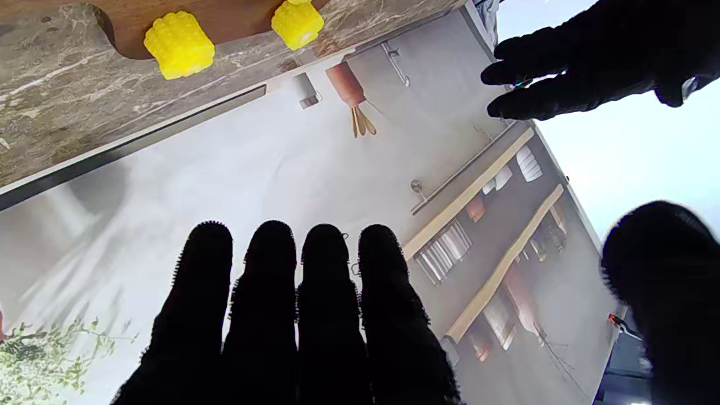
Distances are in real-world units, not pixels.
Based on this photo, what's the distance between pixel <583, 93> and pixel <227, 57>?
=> about 0.366 m
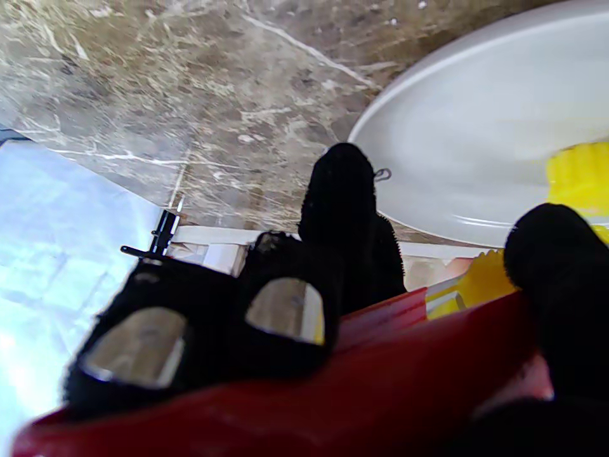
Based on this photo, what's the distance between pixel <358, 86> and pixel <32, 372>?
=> about 2.149 m
